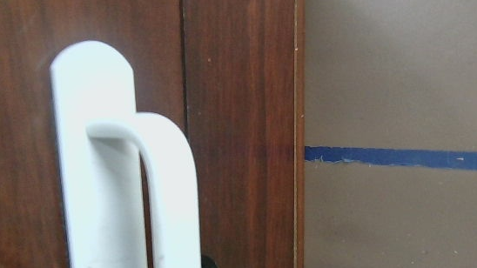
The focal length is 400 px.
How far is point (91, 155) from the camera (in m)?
0.121
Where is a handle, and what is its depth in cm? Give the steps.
Pixel: (103, 136)
Edges: (67, 226), (198, 213)
Apparent size = sqrt((198 - 67)**2 + (226 - 213)**2) = 132 px
Physical size ~ 3.9 cm
Depth = focal length * physical size / apparent size = 400 * 3.9 / 132 = 11.8 cm
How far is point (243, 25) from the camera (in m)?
0.193
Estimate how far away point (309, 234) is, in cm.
26.8
